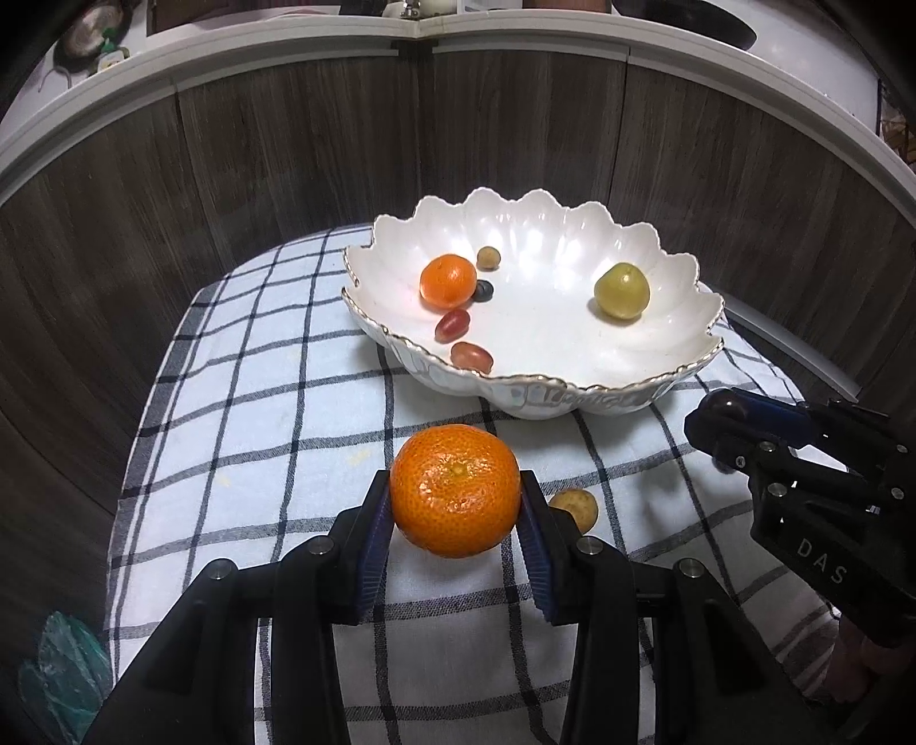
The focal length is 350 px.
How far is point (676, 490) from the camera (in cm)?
17.5
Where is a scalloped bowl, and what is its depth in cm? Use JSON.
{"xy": [561, 358], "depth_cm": 24.4}
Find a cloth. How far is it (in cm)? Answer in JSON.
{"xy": [275, 412], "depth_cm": 22.0}
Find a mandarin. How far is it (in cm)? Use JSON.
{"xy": [456, 482], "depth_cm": 9.7}
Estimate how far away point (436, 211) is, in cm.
31.1
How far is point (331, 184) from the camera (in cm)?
48.2
